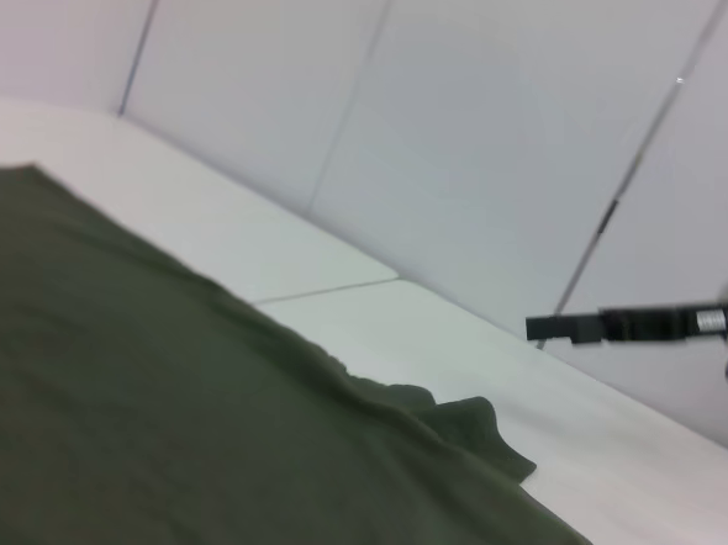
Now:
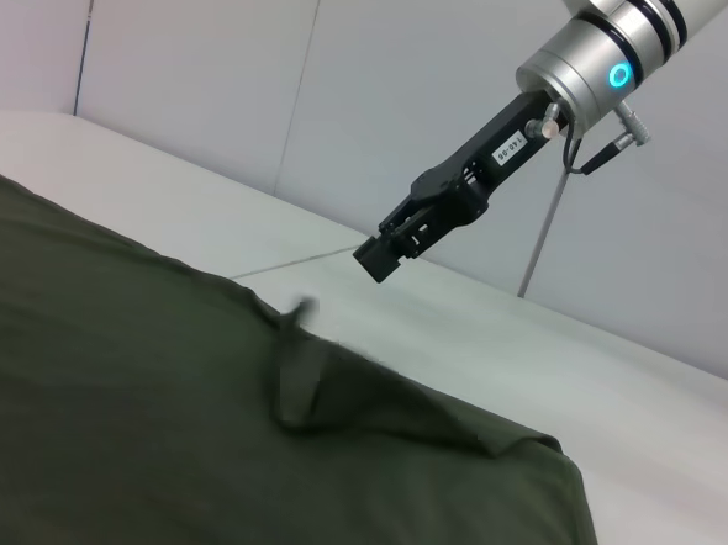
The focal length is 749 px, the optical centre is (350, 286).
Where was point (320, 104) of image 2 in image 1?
[364, 135]
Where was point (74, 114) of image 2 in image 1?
[121, 113]
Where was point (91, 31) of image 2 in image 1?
[149, 35]
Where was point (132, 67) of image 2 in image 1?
[184, 75]
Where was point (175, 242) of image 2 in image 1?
[210, 257]
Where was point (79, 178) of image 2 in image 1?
[122, 180]
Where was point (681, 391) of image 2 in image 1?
[691, 468]
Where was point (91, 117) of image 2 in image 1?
[139, 119]
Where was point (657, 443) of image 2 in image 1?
[664, 520]
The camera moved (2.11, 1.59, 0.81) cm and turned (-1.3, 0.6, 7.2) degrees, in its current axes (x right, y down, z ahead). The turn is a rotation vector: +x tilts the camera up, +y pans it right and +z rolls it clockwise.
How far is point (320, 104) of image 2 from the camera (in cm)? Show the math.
Match in image 1: (364, 135)
Lens distortion: small
Corrected for the turn = (364, 135) rotated by (1.3, -0.6, -7.2) degrees = (336, 117)
Parallax in x = 336 - 320 = 16 px
Pixels from centre = 336 - 350 = -14 px
Depth = (focal length * move right - pixels from centre * move ahead) / parallax = (749 * 2.11 - (-14) * 0.81) / 16 = (1580.39 - (-11.34)) / 16 = 1591.73 / 16 = 99.5 cm
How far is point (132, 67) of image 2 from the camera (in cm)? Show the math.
Match in image 1: (184, 75)
Lens distortion: small
Corrected for the turn = (184, 75) rotated by (1.3, -0.6, -7.2) degrees = (148, 79)
Parallax in x = 148 - 132 = 16 px
Pixels from centre = 148 - 350 = -202 px
Depth = (focal length * move right - pixels from centre * move ahead) / parallax = (749 * 2.11 - (-202) * 0.81) / 16 = (1580.39 - (-163.62)) / 16 = 1744.01 / 16 = 109.0 cm
